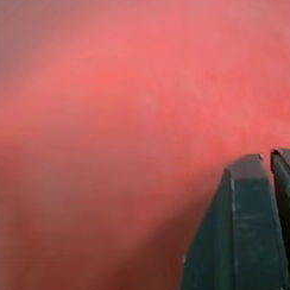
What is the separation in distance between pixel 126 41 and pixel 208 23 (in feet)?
0.086

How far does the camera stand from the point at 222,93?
12.2cm

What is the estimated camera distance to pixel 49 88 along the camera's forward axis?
0.406ft

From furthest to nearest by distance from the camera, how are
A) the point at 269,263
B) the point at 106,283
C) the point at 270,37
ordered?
1. the point at 270,37
2. the point at 106,283
3. the point at 269,263

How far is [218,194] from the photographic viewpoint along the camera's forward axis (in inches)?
3.22

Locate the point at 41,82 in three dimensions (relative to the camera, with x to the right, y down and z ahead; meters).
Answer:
(-0.026, -0.016, 0.125)

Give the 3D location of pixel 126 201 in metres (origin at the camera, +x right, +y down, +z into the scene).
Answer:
(-0.004, 0.012, 0.108)

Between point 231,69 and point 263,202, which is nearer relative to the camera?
point 263,202

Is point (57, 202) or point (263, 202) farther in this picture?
point (57, 202)

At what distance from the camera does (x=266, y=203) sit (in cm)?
7.3

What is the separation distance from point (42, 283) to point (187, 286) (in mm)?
42

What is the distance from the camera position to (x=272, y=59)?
5.09 inches

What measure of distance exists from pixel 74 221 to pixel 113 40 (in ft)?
0.181

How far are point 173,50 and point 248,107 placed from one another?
0.029 m

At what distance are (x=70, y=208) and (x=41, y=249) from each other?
0.011 meters

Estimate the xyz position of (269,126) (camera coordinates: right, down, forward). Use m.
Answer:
(0.031, -0.005, 0.115)

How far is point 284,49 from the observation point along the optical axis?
0.433 ft

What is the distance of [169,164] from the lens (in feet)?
0.366

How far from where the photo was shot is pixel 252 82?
0.124 metres

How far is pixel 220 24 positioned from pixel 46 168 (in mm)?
67

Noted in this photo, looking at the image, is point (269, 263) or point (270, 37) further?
point (270, 37)

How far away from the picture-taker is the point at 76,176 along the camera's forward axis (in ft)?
0.366

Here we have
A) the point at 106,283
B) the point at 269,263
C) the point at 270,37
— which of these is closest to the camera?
the point at 269,263
